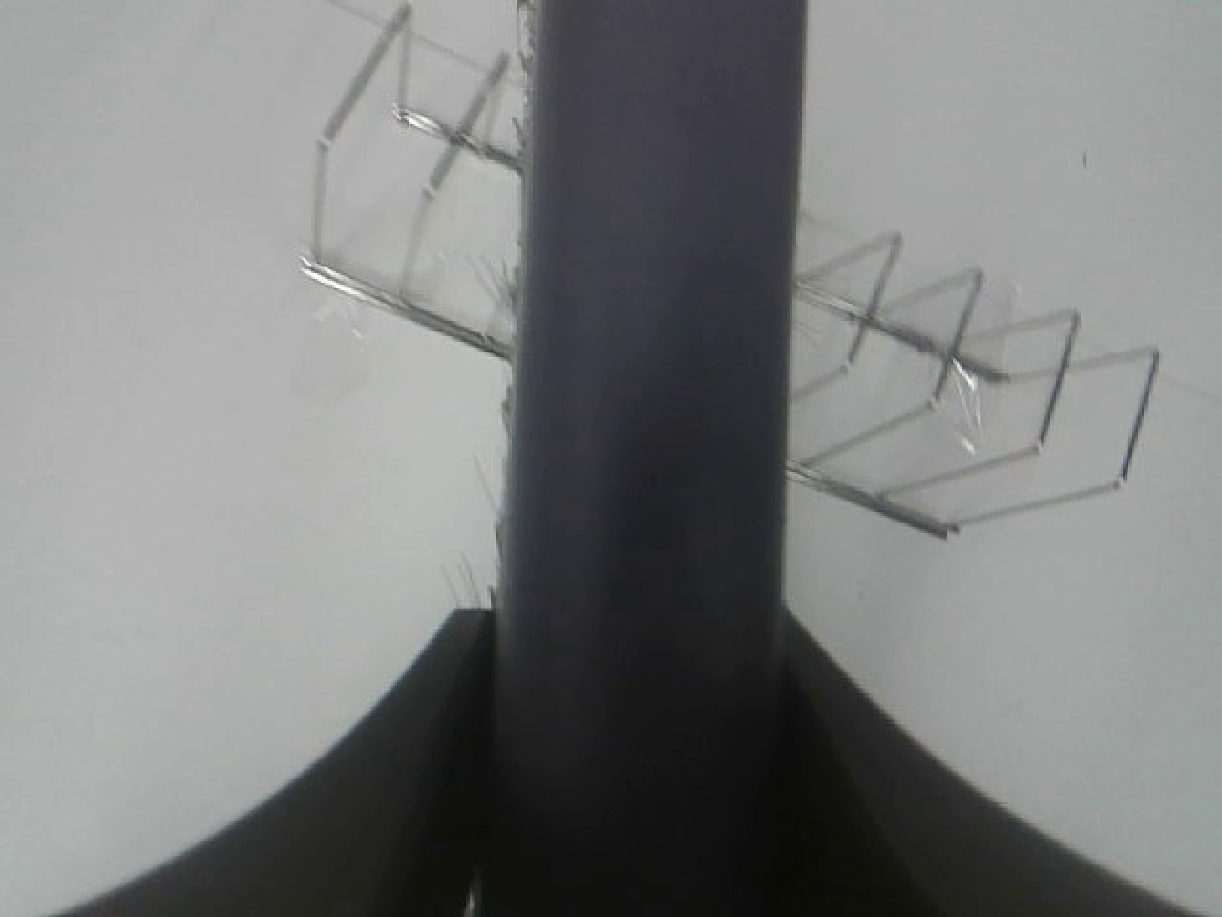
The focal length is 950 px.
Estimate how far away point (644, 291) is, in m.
0.095
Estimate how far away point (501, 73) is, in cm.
42.2
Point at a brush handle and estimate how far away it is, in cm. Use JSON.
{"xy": [652, 346], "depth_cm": 9.5}
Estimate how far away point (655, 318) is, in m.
0.095
